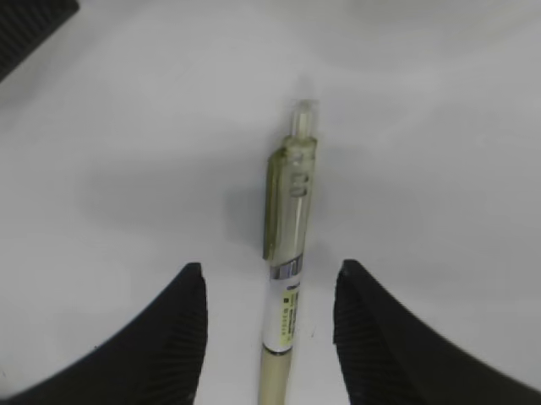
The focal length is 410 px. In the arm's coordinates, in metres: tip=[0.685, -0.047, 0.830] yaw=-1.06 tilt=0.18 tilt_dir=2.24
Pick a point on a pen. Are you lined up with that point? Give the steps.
Pen: at (287, 254)
Going straight down, the gripper lands at: (279, 228)
Gap right in the picture ≈ 0.004 m
Gap up in the picture ≈ -0.010 m
Picture right, in the arm's axes = (cos(yaw), sin(yaw)) = (cos(-1.06), sin(-1.06)) = (0.489, -0.872)
Picture up, in the arm's axes = (-sin(yaw), cos(yaw)) = (0.872, 0.489)
Move = gap right × picture right + gap up × picture up = 0.004 × (0.489, -0.872) + (-0.010) × (0.872, 0.489) = (-0.007, -0.008) m
Goal = tip + move = (0.685, -0.047) + (-0.007, -0.008) = (0.678, -0.055) m
Distance to move = √((-0.007)² + (-0.008)²) = 0.011 m
Lined up (within 0.02 m)? 0.011 < 0.02, so yes
